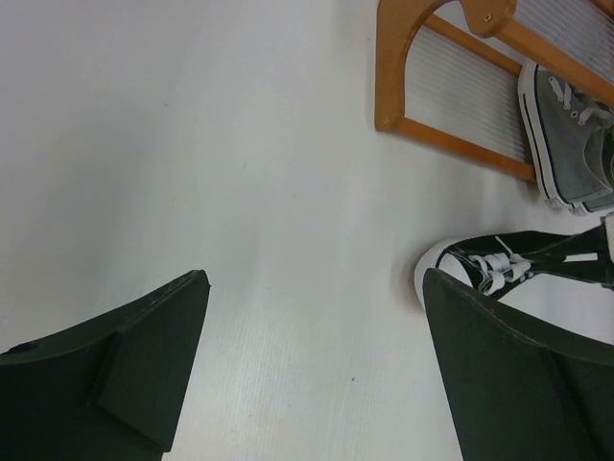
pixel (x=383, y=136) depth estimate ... 17.7 inches
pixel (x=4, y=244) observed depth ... 10.3 inches
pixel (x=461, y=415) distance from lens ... 4.3 inches
